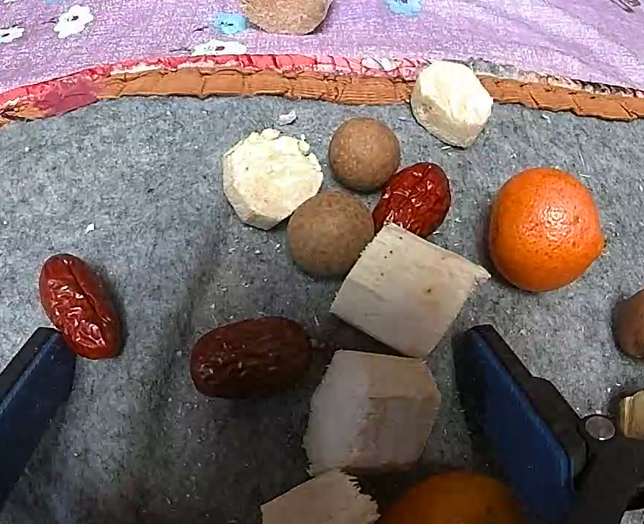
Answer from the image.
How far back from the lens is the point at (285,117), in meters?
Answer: Roughly 0.144m from the viewpoint.
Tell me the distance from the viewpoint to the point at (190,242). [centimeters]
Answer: Roughly 12.2cm from the viewpoint.
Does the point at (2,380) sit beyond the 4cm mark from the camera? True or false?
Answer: true
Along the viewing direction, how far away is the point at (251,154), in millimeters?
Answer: 118mm, roughly.
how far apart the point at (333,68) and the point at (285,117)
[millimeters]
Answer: Best guess: 31mm.
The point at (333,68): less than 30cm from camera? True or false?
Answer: true
